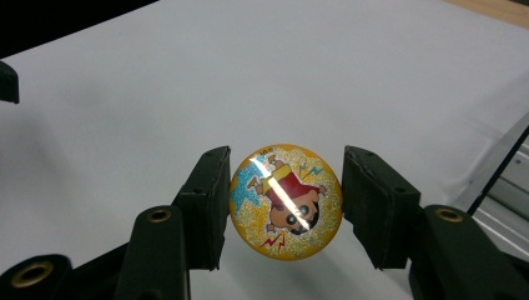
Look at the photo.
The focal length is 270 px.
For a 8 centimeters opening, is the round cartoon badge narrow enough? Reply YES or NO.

YES.

